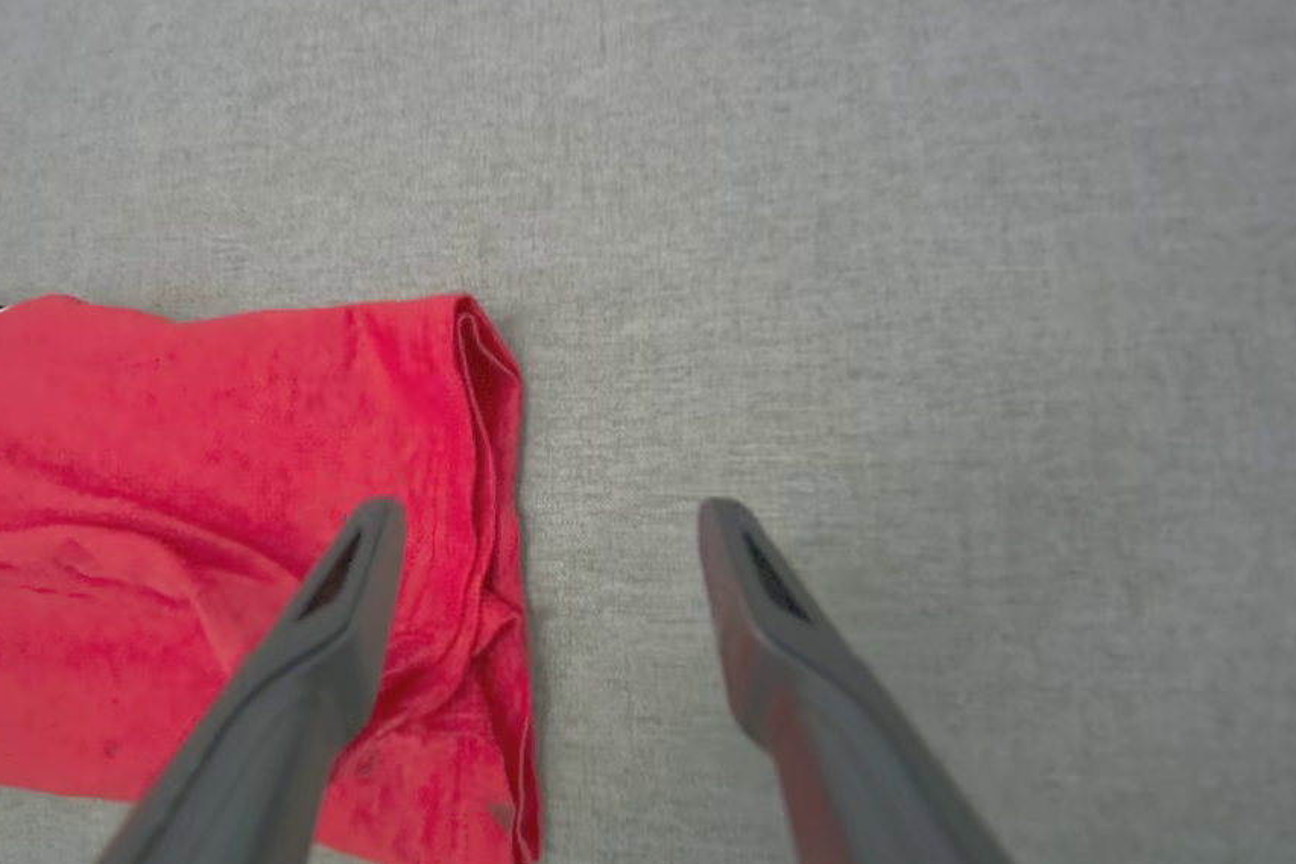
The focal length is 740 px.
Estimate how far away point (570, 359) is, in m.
0.18
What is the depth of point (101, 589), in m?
0.20
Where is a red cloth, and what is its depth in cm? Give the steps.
Position in the image: (31, 489)
Edges: (50, 790), (57, 296)
Span in the image = √((57 − 50)² + (790 − 296)²) = 494 px
Real span ≈ 14.1 cm
Distance from the camera = focal length × real span / span in the image = 740 × 14.1 / 494 = 21.1 cm
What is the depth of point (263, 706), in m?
0.07
